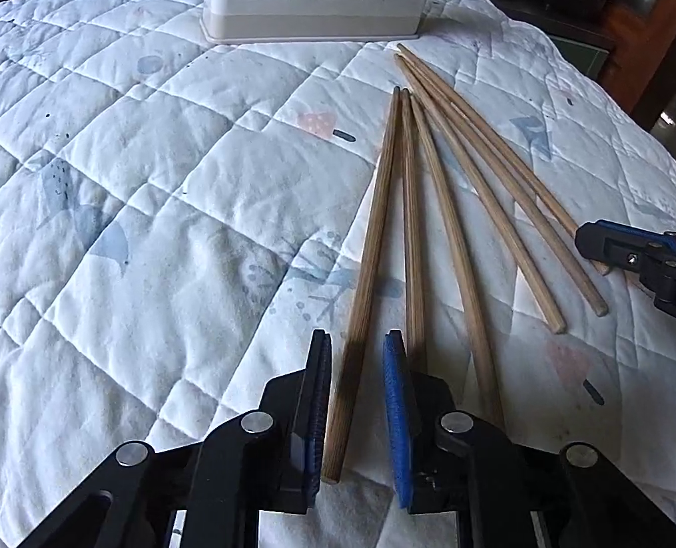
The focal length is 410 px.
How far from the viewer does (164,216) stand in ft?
0.536

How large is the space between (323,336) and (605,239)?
157 mm

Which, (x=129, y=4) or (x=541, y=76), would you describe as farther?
(x=541, y=76)

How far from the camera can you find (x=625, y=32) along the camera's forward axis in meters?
0.747

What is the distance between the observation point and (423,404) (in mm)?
88

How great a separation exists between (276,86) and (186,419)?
199 millimetres

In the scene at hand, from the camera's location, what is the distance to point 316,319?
0.492ft

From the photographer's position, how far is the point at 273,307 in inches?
5.89

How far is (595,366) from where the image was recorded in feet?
0.521

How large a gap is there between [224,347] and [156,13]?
0.313m

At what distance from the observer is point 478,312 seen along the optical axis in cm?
15.9

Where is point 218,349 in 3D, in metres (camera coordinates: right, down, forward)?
(-0.041, 0.026, 0.136)

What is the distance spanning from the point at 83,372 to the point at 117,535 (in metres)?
0.092

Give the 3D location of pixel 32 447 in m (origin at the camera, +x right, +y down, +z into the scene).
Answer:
(-0.102, 0.060, 0.100)

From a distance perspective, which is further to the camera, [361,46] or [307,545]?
[361,46]

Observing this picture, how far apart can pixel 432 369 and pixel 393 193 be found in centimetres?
8.9

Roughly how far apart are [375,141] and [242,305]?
0.124m

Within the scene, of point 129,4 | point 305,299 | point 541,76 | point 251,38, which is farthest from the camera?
point 541,76

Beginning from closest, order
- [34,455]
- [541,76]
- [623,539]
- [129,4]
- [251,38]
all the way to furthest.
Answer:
1. [623,539]
2. [34,455]
3. [251,38]
4. [129,4]
5. [541,76]

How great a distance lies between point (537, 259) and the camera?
0.622 feet

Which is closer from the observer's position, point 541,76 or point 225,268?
point 225,268

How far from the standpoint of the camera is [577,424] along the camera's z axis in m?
0.141

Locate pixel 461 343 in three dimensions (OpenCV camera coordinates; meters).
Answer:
(0.048, 0.028, 0.155)
